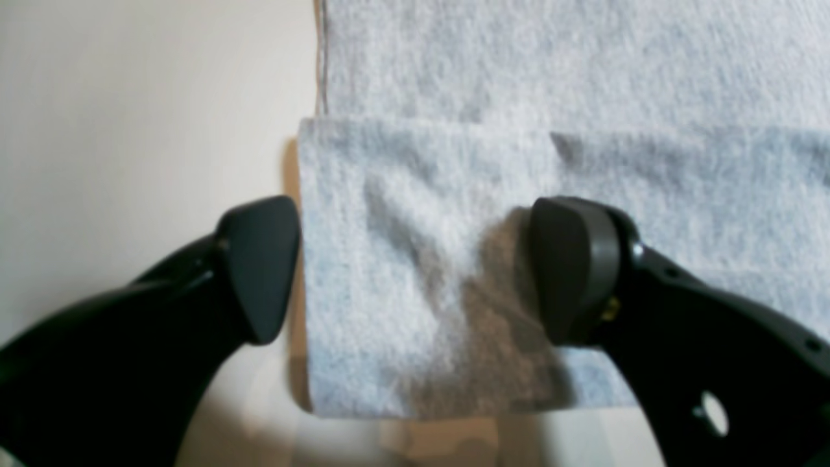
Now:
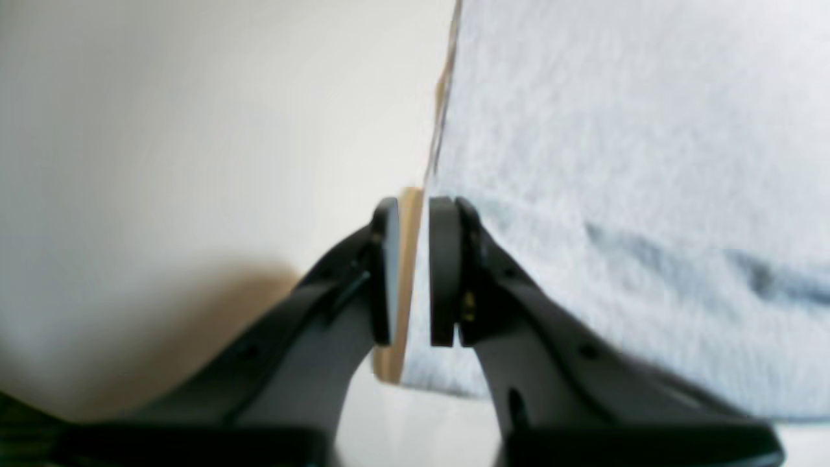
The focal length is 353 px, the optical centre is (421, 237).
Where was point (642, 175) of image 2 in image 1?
[646, 34]
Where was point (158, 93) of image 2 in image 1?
out of view
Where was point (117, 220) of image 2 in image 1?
out of view
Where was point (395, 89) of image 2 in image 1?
out of view
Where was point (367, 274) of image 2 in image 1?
on the gripper
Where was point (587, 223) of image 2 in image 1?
[556, 135]
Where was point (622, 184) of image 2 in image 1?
[613, 57]
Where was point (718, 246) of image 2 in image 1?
[781, 130]
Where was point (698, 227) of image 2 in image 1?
[745, 103]
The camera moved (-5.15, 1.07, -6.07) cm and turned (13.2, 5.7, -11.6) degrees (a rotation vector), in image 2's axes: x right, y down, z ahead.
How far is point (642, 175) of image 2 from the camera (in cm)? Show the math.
Match in image 1: (646, 34)
Lens distortion: small
Without the rotation = (646, 34) rotated by (-13.2, -5.7, 11.6) degrees = (607, 176)
Parallax in x = 607 − 642 = -35 px
Pixels from centre = 607 − 421 = 186 px
Depth = (focal length × move right − pixels from centre × move ahead) / parallax = (353 × (-5.15) − 186 × (-6.07)) / (-35) = (-1817.95 − (-1129.02)) / (-35) = -688.93 / (-35) = 19.7 cm
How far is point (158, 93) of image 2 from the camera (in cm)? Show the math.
Match in image 1: out of view, so can't triangulate
Depth ≈ 23.9 cm
